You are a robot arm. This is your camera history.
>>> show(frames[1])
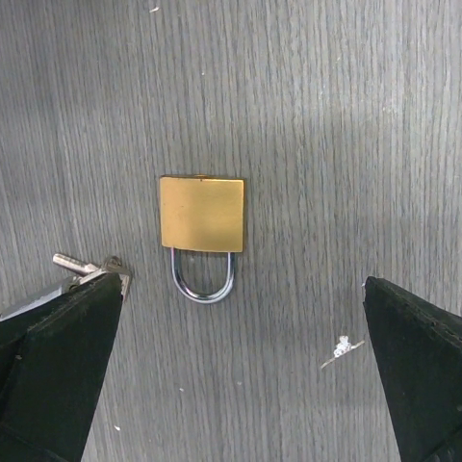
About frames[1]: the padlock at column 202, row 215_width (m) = 0.036
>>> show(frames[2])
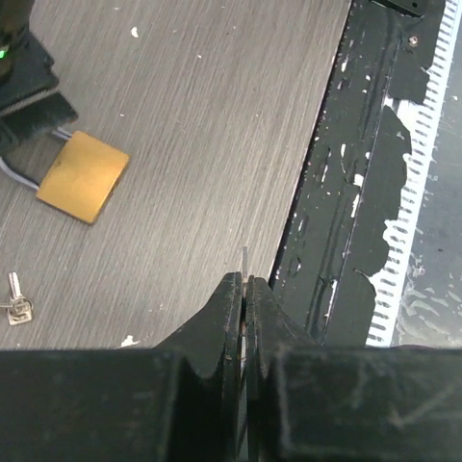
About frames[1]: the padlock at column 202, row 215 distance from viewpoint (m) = 0.175
